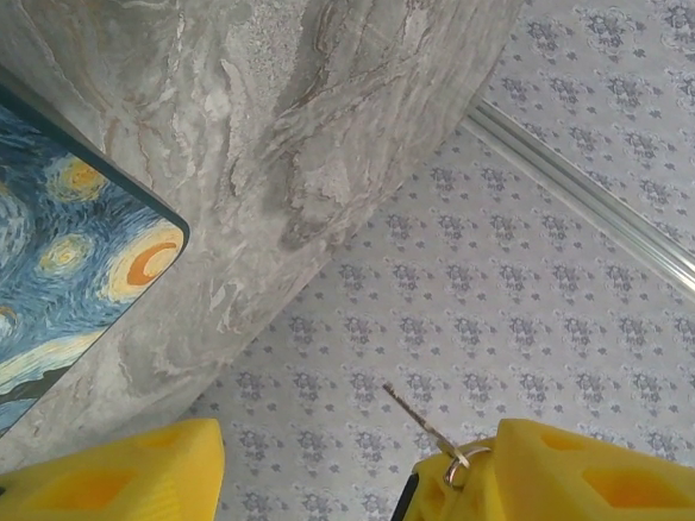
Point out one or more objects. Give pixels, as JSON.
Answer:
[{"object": "key", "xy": [414, 416]}]

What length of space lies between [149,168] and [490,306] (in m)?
0.604

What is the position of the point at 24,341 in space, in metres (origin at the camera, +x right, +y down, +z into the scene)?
(-0.095, 0.024, 0.135)

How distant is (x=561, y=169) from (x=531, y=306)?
0.231 m

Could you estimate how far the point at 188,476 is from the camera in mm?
76

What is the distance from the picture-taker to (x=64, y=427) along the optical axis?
1.275 feet

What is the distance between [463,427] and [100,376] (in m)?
0.498

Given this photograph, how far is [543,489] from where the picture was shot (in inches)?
2.76

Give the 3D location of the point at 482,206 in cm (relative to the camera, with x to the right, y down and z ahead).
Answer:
(22.9, -9.2, 79.4)

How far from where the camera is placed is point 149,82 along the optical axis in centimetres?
21.1

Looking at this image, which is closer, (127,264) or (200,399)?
(127,264)

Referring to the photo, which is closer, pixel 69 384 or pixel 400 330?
pixel 69 384

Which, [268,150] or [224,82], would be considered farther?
[268,150]

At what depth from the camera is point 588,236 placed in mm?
785

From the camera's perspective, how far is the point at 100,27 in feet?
0.571

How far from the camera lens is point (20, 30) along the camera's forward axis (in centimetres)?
15.3

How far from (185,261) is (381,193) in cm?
39.7

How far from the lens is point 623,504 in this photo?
69mm
